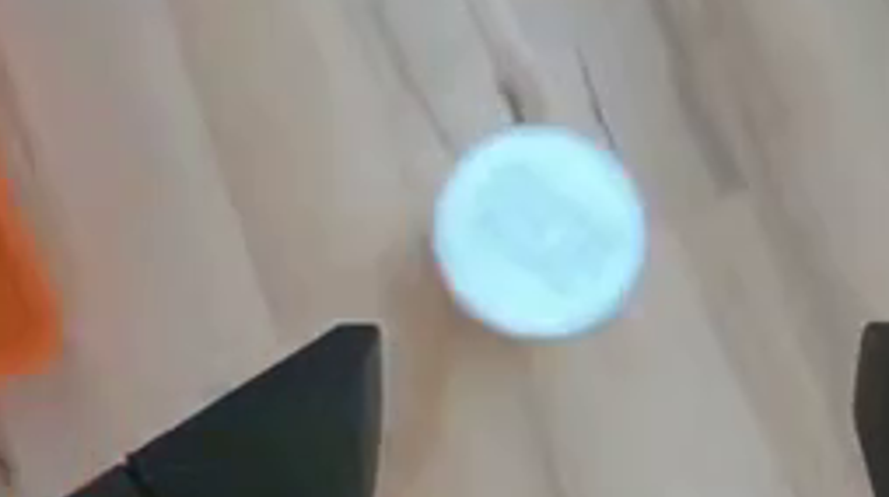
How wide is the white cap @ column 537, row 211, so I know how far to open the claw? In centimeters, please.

Roughly 4.4 centimeters

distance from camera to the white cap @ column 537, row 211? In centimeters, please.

Roughly 23.8 centimeters

